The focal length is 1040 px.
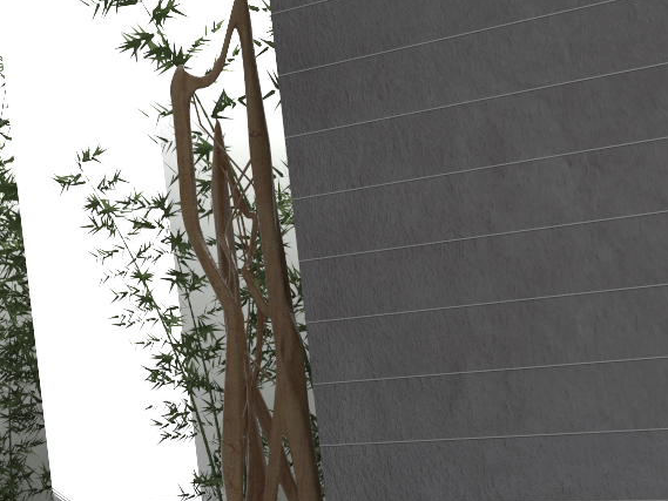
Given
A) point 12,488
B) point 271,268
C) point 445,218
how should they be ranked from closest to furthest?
point 445,218 → point 271,268 → point 12,488

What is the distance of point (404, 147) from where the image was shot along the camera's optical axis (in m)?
2.16

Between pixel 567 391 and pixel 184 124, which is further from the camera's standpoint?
pixel 184 124

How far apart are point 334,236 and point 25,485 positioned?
6.85ft

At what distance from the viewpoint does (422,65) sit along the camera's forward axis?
7.05 feet

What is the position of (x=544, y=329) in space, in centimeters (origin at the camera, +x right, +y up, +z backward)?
(41, -15, -206)

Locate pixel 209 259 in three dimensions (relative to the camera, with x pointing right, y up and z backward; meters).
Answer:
(-0.29, -0.02, -2.38)

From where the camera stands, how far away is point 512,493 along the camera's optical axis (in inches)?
81.6

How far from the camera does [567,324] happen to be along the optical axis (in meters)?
2.04

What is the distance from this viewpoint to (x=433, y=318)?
2136 millimetres

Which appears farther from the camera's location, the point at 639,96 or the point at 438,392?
the point at 438,392

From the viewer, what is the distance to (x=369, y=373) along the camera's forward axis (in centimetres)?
218

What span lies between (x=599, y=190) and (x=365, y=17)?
0.59 m

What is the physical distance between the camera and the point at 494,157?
6.87 feet

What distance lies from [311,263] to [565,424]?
0.61 metres

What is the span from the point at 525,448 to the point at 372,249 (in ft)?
1.66

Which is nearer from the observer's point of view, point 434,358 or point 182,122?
point 434,358

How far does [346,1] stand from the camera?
7.25 feet

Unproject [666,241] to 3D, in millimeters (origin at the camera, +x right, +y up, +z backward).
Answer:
(606, 15, -1977)

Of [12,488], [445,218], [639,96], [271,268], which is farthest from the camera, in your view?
[12,488]

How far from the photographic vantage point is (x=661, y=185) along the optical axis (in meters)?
1.98

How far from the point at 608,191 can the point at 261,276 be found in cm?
396

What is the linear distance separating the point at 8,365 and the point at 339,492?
1947mm
